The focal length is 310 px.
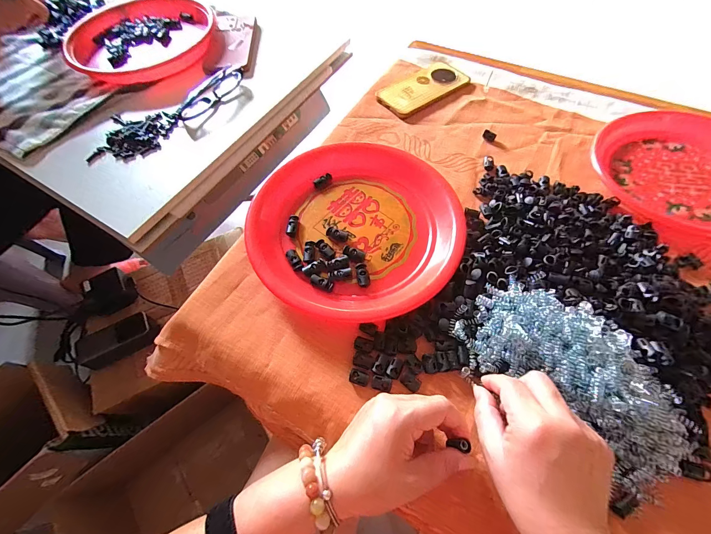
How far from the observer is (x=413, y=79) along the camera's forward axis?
21.32 inches

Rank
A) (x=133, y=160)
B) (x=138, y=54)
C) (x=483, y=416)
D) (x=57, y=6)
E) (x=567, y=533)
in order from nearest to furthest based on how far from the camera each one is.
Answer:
(x=567, y=533) < (x=483, y=416) < (x=133, y=160) < (x=138, y=54) < (x=57, y=6)

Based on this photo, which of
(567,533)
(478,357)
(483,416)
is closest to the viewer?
(567,533)

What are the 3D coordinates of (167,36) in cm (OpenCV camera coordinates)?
(-35.3, -43.1, 58.2)

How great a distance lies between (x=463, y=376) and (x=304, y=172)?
12.49 inches

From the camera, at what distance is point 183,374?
0.366 metres

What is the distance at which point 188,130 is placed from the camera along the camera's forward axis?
1.540ft

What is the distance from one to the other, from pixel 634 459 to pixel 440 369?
0.168 meters

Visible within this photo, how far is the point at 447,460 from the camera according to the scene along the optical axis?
0.245 meters

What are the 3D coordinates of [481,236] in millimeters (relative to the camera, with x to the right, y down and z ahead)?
(150, -37, 370)

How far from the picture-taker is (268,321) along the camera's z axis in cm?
34.3

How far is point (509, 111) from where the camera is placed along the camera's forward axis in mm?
514

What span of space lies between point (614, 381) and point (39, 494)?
83.7 cm

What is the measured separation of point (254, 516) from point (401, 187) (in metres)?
0.379

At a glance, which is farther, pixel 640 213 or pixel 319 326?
pixel 640 213

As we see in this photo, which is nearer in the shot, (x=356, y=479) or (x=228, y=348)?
(x=356, y=479)

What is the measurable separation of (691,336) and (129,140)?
0.718m

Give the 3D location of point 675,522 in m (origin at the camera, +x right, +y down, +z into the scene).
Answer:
(0.264, 0.211, 0.256)

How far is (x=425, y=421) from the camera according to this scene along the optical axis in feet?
0.786

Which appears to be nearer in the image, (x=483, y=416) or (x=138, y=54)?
(x=483, y=416)

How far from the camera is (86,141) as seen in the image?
457mm

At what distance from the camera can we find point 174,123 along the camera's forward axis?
47.5 centimetres

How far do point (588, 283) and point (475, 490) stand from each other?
8.84 inches
